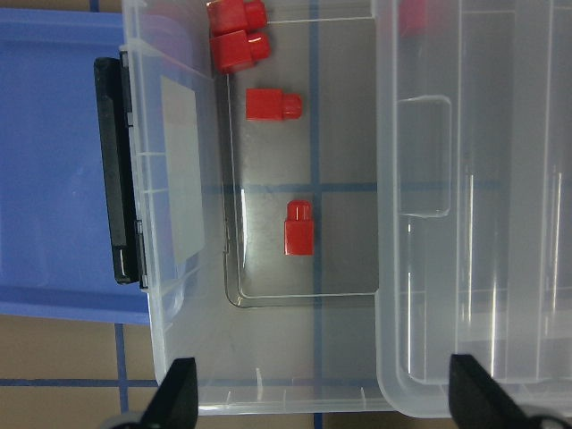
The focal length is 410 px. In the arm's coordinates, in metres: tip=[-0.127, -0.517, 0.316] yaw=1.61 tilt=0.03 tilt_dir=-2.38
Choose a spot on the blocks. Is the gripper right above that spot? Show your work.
Blocks: pixel (298, 227)
Going straight down, the gripper lands at: (306, 245)
Error right in the picture ≈ -0.008 m
Error up in the picture ≈ 0.019 m
Picture right, in the arm's axes = (cos(yaw), sin(yaw)) = (cos(1.61), sin(1.61)) = (-0.039, 0.999)
Picture up, in the arm's axes = (-sin(yaw), cos(yaw)) = (-0.999, -0.039)
Move = error right × picture right + error up × picture up = -0.008 × (-0.039, 0.999) + 0.019 × (-0.999, -0.039) = (-0.019, -0.009) m
Goal = tip + move = (-0.127, -0.517) + (-0.019, -0.009) = (-0.146, -0.526) m
Distance to move = √((-0.019)² + (-0.009)²) = 0.021 m
Lined up (within 0.02 m)? 0.021 ≥ 0.02, so no
